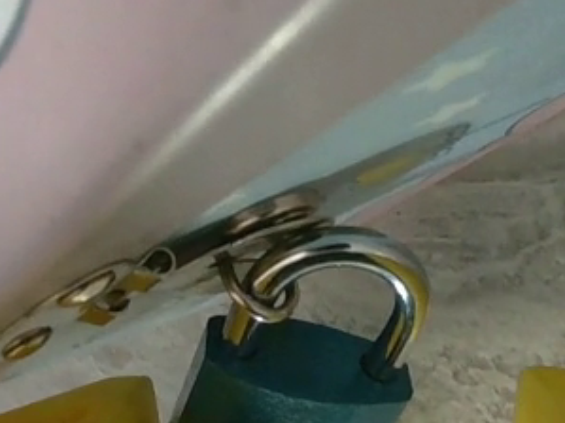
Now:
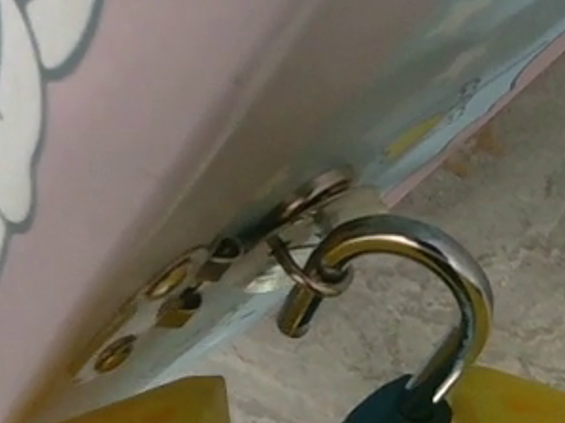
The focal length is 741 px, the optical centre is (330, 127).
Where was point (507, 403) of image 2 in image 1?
on the gripper
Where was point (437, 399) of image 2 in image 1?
on the gripper
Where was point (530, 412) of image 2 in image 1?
on the gripper
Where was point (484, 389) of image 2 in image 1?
on the gripper
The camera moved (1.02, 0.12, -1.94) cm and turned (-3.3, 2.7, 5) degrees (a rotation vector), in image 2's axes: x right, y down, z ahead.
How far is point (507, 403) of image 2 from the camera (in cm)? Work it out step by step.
In image 1: it moves with the camera, so can't triangulate
Depth by eye ≈ 8.0 cm
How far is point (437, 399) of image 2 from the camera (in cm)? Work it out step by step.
In image 1: it moves with the camera, so can't triangulate
Depth by eye ≈ 8.6 cm
